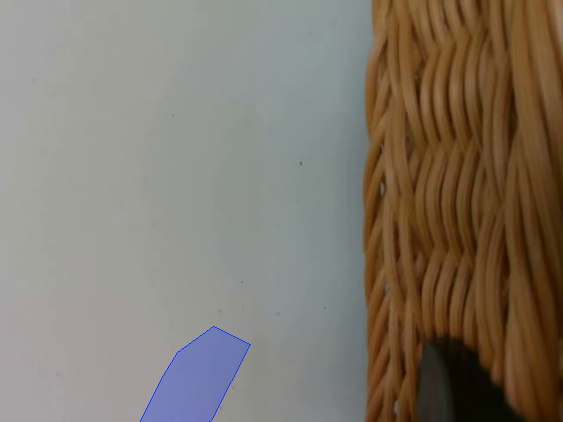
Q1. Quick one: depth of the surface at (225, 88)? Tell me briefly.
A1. Somewhere near 244mm.

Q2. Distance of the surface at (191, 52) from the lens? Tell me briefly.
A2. Estimated at 233mm.

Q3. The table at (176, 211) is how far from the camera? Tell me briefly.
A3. 231mm, roughly.

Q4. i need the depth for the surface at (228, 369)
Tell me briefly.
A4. The surface at (228, 369) sits about 248mm away.

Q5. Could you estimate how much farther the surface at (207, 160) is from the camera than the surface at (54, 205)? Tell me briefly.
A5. The surface at (207, 160) sits 37mm further back.

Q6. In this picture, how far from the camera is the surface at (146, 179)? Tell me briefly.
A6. The camera is 222mm from the surface at (146, 179).

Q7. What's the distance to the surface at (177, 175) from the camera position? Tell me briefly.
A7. I'd estimate 230mm.

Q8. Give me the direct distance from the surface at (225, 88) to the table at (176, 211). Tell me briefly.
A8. Best guess: 60mm.

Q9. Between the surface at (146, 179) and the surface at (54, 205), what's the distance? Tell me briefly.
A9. Best guess: 37mm.

